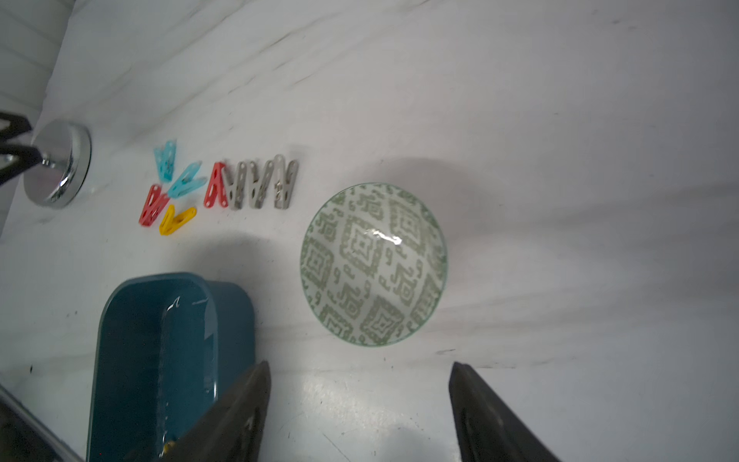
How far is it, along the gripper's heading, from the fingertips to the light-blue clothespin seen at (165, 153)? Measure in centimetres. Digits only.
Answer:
32.4
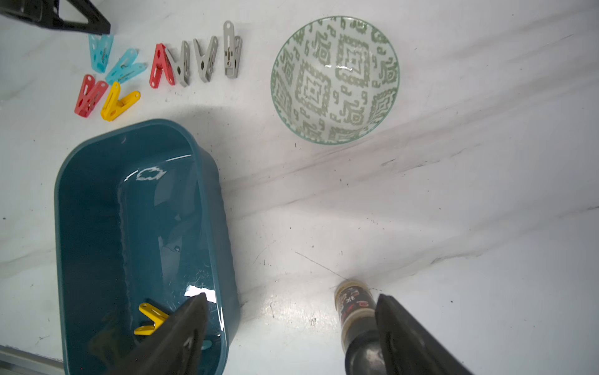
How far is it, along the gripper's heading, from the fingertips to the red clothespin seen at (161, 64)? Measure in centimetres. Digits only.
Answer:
25.9
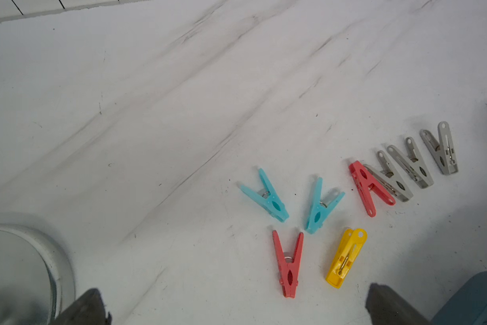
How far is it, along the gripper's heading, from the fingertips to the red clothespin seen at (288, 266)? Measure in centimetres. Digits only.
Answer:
11.1
